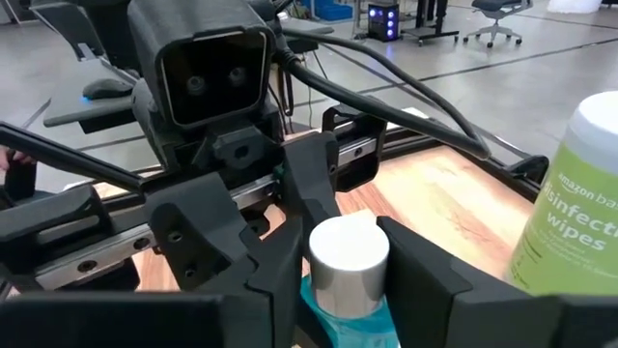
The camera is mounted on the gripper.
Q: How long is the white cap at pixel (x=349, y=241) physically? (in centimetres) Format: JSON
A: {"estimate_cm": 3.0}
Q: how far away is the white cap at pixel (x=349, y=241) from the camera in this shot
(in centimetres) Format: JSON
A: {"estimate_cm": 9.2}
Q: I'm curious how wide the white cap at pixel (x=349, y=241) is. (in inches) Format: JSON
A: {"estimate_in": 0.8}
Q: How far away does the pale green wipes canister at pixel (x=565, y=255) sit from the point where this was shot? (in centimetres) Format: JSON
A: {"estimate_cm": 28.0}
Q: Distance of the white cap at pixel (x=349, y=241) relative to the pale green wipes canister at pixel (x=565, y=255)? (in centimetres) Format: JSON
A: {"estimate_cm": 29.4}
